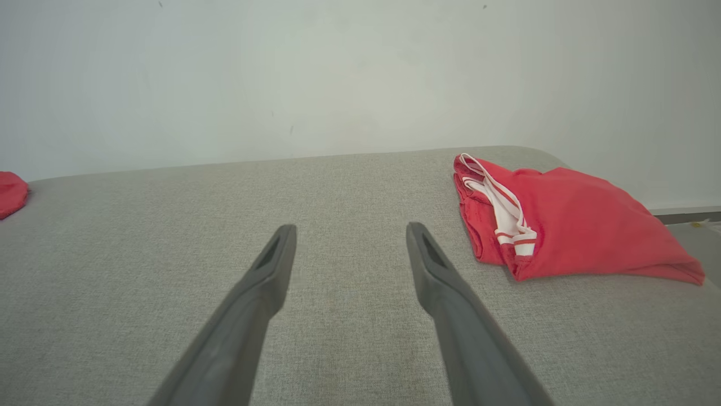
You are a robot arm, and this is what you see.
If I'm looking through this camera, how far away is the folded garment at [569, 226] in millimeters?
245 millimetres
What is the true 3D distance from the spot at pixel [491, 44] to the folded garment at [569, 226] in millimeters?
427 millimetres
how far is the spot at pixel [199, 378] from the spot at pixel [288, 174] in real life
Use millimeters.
373 millimetres
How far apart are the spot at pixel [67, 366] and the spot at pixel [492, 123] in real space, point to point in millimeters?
721 millimetres
